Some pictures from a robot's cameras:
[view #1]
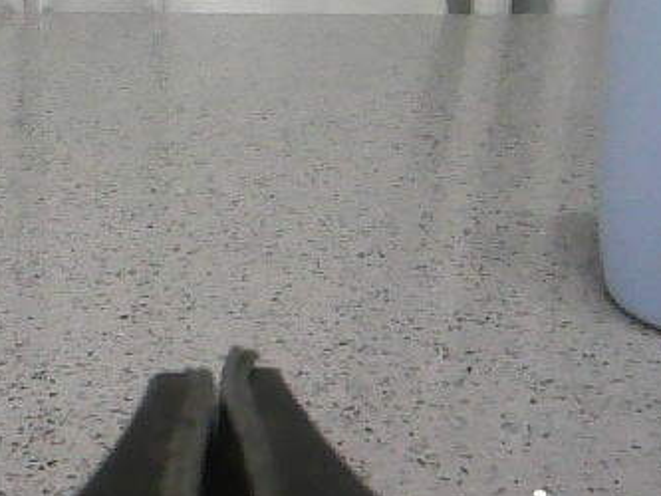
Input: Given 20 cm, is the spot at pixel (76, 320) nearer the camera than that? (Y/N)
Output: N
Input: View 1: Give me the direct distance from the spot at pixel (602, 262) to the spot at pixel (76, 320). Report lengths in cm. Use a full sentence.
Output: distance from the spot at pixel (602, 262) to the spot at pixel (76, 320) is roughly 16.8 cm
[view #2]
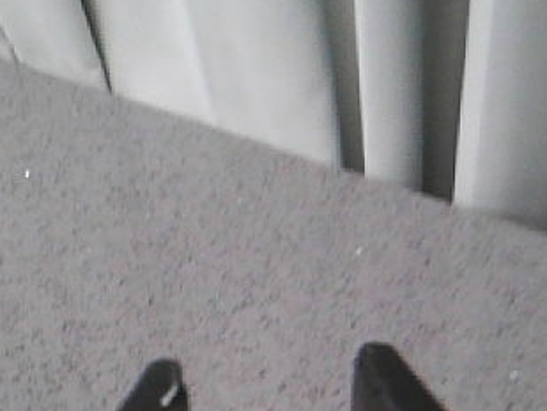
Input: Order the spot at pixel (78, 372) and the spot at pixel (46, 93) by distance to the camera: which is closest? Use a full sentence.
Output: In the comparison between the spot at pixel (78, 372) and the spot at pixel (46, 93), the closer to the camera is the spot at pixel (78, 372).
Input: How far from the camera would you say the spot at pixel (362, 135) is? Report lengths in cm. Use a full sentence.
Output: The estimated depth of the spot at pixel (362, 135) from the camera is 56.5 cm.
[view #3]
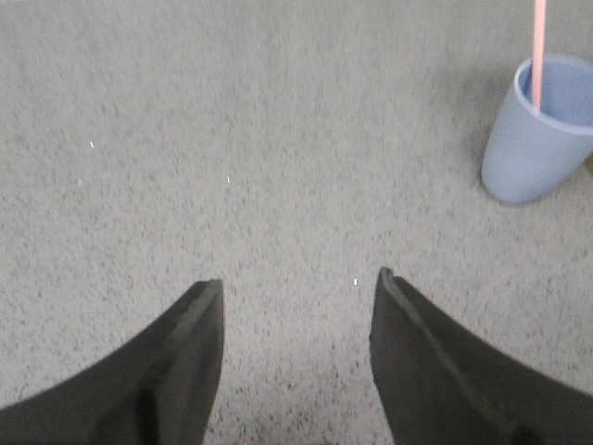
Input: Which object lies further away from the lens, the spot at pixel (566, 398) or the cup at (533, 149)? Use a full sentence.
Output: Between the cup at (533, 149) and the spot at pixel (566, 398), the one that lies farther from the camera is the cup at (533, 149).
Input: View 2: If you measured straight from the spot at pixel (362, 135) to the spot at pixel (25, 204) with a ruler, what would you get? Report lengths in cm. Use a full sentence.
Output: In the real scene, the spot at pixel (362, 135) and the spot at pixel (25, 204) are separated by 22.1 cm, point to point.
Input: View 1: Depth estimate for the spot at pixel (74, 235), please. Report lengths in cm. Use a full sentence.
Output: The spot at pixel (74, 235) appears at a camera distance of 34.5 cm.
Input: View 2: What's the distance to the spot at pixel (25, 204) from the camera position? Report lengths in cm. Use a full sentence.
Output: The estimated depth of the spot at pixel (25, 204) from the camera is 55.8 cm.
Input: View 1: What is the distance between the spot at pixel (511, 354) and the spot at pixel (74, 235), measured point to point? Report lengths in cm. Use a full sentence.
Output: distance from the spot at pixel (511, 354) to the spot at pixel (74, 235) is roughly 15.8 cm
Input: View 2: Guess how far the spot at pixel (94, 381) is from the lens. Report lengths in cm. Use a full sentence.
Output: The distance from the camera to the spot at pixel (94, 381) comes out to 44.7 cm.
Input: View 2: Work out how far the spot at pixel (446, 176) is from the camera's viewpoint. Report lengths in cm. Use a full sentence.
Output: The distance between the lens and the spot at pixel (446, 176) is 56.3 cm.
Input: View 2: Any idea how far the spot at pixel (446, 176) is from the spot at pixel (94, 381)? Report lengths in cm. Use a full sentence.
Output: A string stretched from the spot at pixel (446, 176) to the spot at pixel (94, 381) would measure 25.8 cm.
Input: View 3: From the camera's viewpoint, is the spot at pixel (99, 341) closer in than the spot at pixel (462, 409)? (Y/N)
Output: N
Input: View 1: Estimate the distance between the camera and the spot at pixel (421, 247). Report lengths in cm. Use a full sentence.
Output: From the lens, the spot at pixel (421, 247) is about 35.0 cm away.
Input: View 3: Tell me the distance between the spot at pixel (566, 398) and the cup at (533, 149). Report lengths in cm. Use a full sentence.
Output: distance from the spot at pixel (566, 398) to the cup at (533, 149) is roughly 30.7 cm
